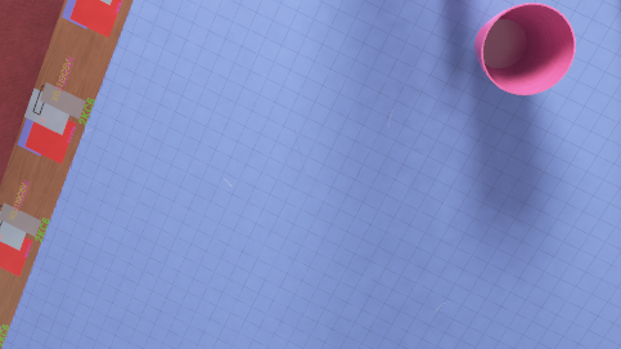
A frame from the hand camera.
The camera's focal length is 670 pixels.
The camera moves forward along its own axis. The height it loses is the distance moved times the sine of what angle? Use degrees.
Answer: 76
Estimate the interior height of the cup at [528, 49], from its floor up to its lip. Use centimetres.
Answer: 7.8
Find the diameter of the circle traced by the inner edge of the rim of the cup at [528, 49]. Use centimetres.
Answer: 5.3
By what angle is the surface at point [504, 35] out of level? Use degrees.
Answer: 0
